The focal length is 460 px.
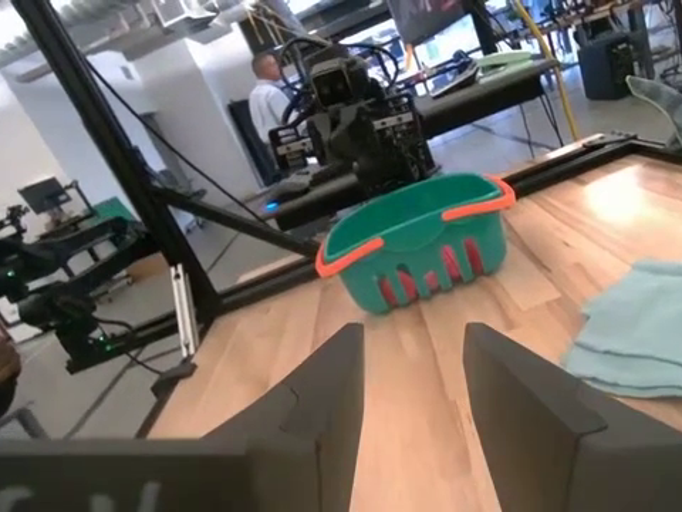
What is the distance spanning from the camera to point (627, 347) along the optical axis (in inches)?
12.63

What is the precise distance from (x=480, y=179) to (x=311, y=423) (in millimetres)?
547

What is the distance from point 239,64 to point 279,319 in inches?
210.89

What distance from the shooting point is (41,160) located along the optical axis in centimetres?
433.3

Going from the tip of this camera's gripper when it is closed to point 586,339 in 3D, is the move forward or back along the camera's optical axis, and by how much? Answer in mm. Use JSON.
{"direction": "forward", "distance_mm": 240}

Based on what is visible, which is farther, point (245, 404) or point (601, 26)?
point (601, 26)

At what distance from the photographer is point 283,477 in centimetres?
4.2

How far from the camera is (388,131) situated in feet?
1.857

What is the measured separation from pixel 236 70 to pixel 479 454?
5.728 m

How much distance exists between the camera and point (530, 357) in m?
0.082

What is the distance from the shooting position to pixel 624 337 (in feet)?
1.084

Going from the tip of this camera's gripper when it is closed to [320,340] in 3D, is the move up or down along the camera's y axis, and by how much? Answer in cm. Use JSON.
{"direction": "down", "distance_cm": 8.3}

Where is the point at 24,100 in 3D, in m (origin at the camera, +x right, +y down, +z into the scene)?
(-2.794, -1.382, 4.290)

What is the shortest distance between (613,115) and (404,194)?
3.675 metres

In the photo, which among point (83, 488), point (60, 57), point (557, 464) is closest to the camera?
point (83, 488)

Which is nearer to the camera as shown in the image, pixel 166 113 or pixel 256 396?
pixel 256 396

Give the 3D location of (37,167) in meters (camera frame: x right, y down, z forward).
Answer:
(-2.712, -0.798, 4.329)

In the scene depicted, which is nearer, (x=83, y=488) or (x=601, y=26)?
(x=83, y=488)

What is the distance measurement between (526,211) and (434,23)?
0.600 metres

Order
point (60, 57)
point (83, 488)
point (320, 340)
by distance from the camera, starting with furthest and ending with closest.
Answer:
point (60, 57)
point (320, 340)
point (83, 488)

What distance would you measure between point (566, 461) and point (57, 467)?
5.8 cm

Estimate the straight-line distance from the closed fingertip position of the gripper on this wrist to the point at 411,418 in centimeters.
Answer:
28.6

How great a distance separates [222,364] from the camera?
2.008 ft

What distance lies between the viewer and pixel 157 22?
4833 millimetres

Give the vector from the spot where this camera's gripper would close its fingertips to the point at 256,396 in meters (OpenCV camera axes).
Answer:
(-0.109, 0.132, 0.396)

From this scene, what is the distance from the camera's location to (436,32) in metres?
1.029

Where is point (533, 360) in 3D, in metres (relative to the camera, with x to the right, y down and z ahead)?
(0.035, 0.019, 0.080)
